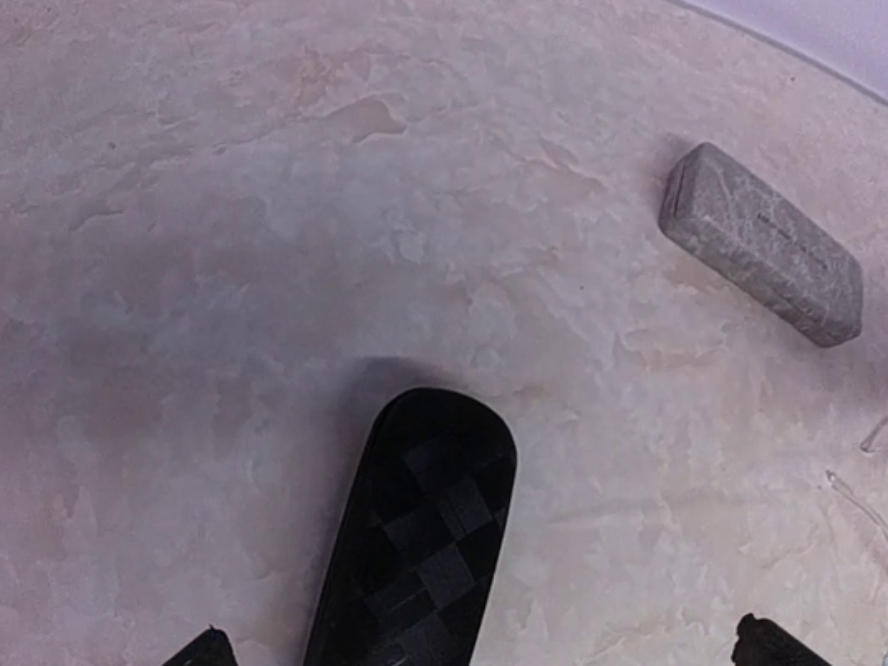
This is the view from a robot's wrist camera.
Q1. What's the sideways direction that gets the gripper clear of the grey case seen at (723, 212)?
A1. left

Q2. Does the grey case seen at (723, 212) lie closer to the camera than the black oval case seen at (421, 530), or farther from it?
A2. farther

Q3. Which lateral direction should the end effector move to line up with the black oval case seen at (421, 530)?
A3. left

Q4. To get to the grey case seen at (723, 212), what vertical direction in the photo does the black oval case seen at (421, 530) need to move in?
A4. up

